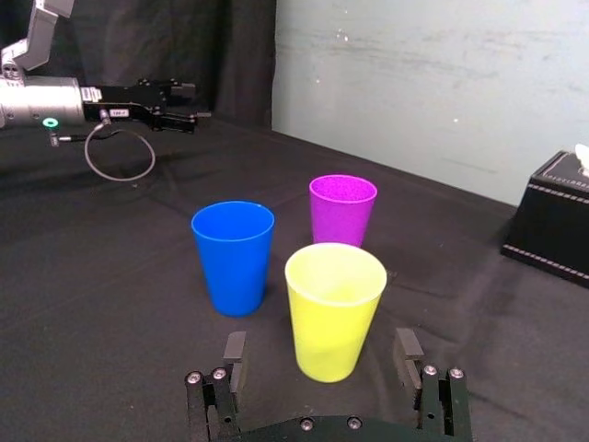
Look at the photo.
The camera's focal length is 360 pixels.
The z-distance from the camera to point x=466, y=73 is 73 cm.
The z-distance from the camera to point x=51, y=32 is 37 cm.
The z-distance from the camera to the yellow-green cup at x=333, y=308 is 21 cm.
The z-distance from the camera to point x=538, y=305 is 33 cm.
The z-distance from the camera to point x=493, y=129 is 73 cm.
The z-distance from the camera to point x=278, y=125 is 116 cm.
